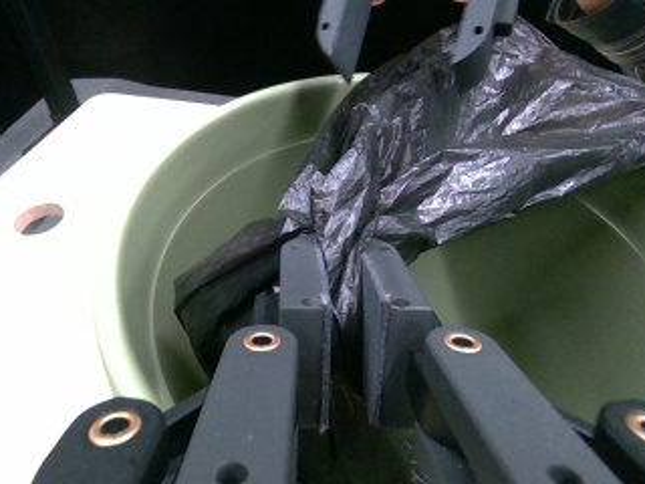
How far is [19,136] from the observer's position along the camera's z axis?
1613mm

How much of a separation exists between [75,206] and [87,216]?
24mm

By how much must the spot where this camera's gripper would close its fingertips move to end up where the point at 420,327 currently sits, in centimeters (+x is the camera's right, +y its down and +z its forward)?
(1.4, 0.7, -3.7)

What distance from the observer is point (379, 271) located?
93mm

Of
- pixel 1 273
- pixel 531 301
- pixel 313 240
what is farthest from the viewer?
pixel 1 273

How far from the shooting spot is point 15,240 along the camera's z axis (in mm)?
401

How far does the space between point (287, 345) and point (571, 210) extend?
19.1 cm

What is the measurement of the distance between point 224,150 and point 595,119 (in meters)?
0.151

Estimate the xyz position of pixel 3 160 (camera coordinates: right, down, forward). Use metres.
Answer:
(-1.159, -0.296, 1.509)

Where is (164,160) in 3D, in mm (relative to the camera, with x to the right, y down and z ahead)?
(-64, -33, 174)

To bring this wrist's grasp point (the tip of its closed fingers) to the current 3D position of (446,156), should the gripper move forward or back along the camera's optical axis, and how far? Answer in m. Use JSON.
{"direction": "forward", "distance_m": 0.028}

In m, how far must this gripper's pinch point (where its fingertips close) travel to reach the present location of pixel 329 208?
0.027

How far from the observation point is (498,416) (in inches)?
2.14

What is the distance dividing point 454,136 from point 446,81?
27 millimetres

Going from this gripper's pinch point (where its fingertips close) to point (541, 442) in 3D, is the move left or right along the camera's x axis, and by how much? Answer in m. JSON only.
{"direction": "right", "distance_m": 0.022}

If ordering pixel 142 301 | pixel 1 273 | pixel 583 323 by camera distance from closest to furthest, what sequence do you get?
pixel 142 301, pixel 583 323, pixel 1 273

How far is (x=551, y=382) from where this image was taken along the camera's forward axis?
0.219 m

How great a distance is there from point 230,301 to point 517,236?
0.164 metres

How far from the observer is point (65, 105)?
1480 mm

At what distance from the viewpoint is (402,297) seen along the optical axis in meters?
0.081

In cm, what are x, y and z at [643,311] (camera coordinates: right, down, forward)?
(12.8, 2.8, 18.2)

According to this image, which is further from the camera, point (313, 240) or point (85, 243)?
point (85, 243)

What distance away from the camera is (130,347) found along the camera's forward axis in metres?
0.103

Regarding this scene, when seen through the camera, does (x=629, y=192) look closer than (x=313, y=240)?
No

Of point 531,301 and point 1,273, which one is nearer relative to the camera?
point 531,301

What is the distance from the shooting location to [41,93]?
4.708ft

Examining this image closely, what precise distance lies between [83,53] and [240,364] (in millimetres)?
1745
